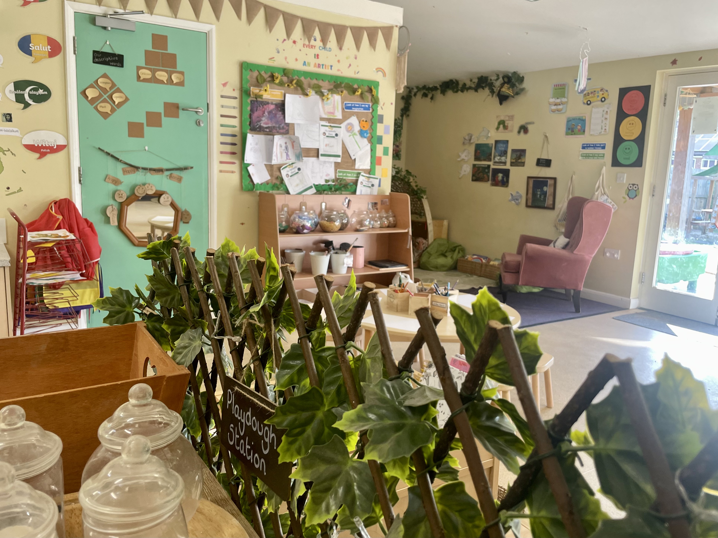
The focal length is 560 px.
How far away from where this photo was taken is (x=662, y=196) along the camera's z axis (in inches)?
220

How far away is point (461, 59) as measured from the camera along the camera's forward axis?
6420mm

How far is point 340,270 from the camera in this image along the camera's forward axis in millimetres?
4398

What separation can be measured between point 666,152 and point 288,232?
12.5ft

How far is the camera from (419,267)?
24.9ft

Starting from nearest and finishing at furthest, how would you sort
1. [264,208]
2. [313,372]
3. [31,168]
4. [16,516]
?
1. [16,516]
2. [313,372]
3. [31,168]
4. [264,208]

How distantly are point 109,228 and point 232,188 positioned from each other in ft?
2.93

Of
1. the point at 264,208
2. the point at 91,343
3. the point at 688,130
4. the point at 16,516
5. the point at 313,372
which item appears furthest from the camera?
the point at 688,130

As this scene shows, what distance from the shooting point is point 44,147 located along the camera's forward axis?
135 inches

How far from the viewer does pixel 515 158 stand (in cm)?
689

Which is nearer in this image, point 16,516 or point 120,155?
point 16,516

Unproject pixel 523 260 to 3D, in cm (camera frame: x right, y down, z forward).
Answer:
(163, -9, 559)

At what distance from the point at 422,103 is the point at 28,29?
5814mm

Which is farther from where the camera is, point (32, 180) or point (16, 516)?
point (32, 180)

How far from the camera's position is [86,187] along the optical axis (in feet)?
11.8

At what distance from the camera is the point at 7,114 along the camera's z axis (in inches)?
131

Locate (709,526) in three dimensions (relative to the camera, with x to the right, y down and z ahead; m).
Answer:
(0.25, 0.18, 0.40)

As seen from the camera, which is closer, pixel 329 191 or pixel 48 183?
pixel 48 183

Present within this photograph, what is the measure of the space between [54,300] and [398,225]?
2.65 m

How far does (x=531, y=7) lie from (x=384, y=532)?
4.72m

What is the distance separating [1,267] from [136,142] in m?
1.20

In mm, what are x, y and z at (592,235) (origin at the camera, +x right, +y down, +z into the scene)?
(2299, -332, 5540)

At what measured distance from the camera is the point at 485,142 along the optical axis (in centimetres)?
728
